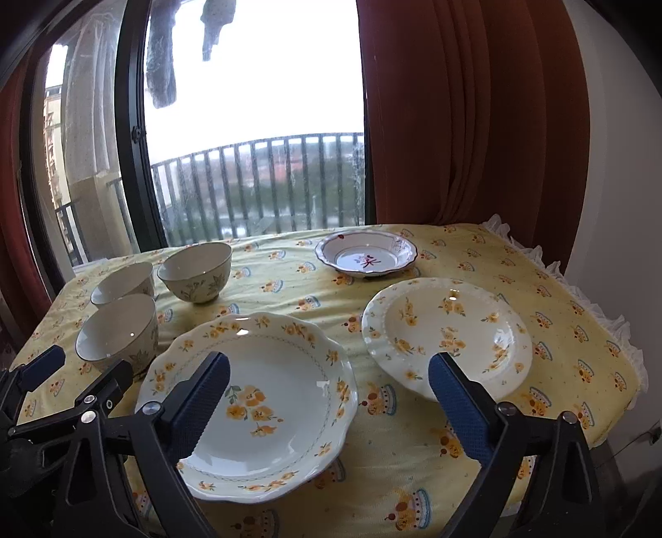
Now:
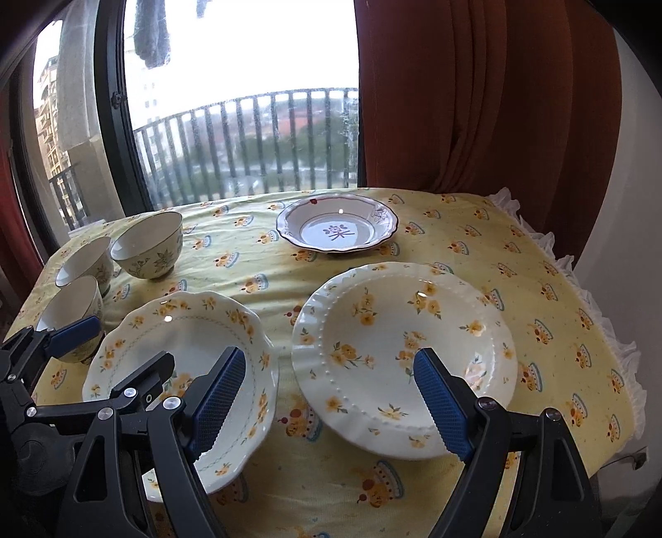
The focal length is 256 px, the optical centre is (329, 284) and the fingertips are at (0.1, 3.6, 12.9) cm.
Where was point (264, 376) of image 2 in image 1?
[334, 369]
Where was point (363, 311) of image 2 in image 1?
[407, 316]
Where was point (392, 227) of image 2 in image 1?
[413, 253]
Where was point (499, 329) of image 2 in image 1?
[511, 315]
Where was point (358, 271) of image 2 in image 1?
[398, 286]
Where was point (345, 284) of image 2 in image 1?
[391, 295]
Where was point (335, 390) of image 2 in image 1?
[408, 365]
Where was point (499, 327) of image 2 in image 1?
[511, 314]
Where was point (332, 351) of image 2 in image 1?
[394, 343]
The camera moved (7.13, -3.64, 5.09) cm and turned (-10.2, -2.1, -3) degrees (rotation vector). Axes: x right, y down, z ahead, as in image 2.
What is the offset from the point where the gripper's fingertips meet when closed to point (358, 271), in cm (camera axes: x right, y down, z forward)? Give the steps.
Same point in image 1: (398, 286)
Lens distortion: small
With the camera's turn undone = (398, 286) rotated by (10.2, 2.1, 3) degrees = (410, 244)
Parallax in x = 410 - 358 = 52 px
Pixels from centre = 410 - 329 = 81 px
Depth = (focal length * move right - pixels from centre * move ahead) / parallax = (256 * 7.13 - 81 * 5.09) / 52 = (1825.28 - 412.29) / 52 = 1412.99 / 52 = 27.2 cm
Right of the camera = (x - centre x) * depth / focal length = (358 - 329) * 27.2 / 256 = 3.1 cm
Down from the camera = (y - centre y) * depth / focal length = (271 - 284) * 27.2 / 256 = -1.4 cm
Offset = (right, down, depth) - fingertips = (3.1, -1.4, 27.2) - (0.1, 3.6, 12.9) = (3.0, -5.0, 14.3) cm
Would closing now pinch that exact spot? no
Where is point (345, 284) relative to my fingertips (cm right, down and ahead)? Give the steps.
Same point in image 1: (391, 295)
Lens distortion: small
With the camera's turn undone = (391, 295) rotated by (10.2, 2.1, 3) degrees = (402, 253)
Parallax in x = 402 - 345 = 57 px
Pixels from centre = 402 - 329 = 73 px
Depth = (focal length * move right - pixels from centre * move ahead) / parallax = (256 * 7.13 - 73 * 5.09) / 57 = (1825.28 - 371.57) / 57 = 1453.71 / 57 = 25.5 cm
Right of the camera = (x - centre x) * depth / focal length = (345 - 329) * 25.5 / 256 = 1.6 cm
Down from the camera = (y - centre y) * depth / focal length = (284 - 284) * 25.5 / 256 = 0.0 cm
Offset = (right, down, depth) - fingertips = (1.6, 0.0, 25.5) - (0.1, 3.6, 12.9) = (1.5, -3.6, 12.6) cm
Would closing now pinch that exact spot? no
